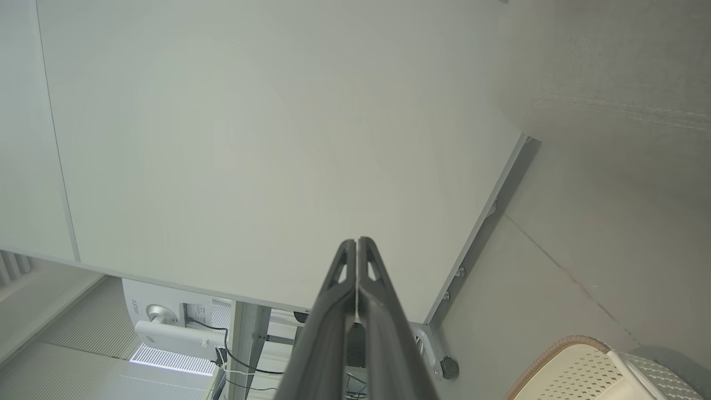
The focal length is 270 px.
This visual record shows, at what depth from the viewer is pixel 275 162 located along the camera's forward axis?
64.2cm

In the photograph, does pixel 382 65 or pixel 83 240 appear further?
pixel 83 240

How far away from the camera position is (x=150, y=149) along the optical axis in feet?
2.027

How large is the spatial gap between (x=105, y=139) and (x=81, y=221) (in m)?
0.262

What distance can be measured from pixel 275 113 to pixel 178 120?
0.708ft

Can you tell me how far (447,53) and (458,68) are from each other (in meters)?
0.039

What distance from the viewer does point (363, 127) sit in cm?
61.1

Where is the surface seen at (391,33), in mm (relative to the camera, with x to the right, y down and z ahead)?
(75, -330, 535)

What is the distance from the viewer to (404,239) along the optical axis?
738mm

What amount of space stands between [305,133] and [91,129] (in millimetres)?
485

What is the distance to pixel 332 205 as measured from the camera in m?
0.693

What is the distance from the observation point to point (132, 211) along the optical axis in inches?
27.00

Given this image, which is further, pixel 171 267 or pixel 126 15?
pixel 171 267

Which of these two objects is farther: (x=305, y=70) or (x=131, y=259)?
(x=131, y=259)

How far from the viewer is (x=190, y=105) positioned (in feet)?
1.898

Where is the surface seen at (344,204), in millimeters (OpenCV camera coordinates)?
(-24, 12, 692)

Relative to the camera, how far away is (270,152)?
63.1 centimetres

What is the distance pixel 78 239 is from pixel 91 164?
0.804ft

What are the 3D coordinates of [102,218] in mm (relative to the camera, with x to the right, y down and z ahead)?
(-656, 48, 692)

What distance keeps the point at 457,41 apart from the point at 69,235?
1079mm

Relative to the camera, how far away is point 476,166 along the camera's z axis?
2.172 feet
